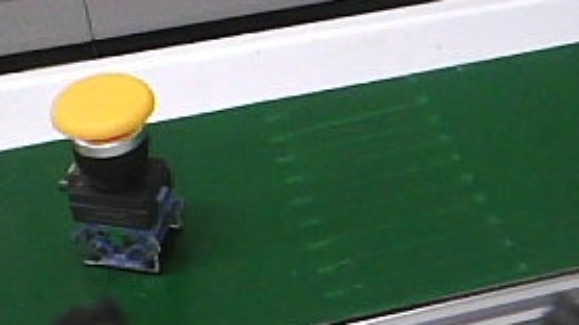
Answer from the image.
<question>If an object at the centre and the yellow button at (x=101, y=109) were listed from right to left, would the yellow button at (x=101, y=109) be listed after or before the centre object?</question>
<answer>After</answer>
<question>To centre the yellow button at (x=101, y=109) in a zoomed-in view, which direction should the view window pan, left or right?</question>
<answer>Left</answer>
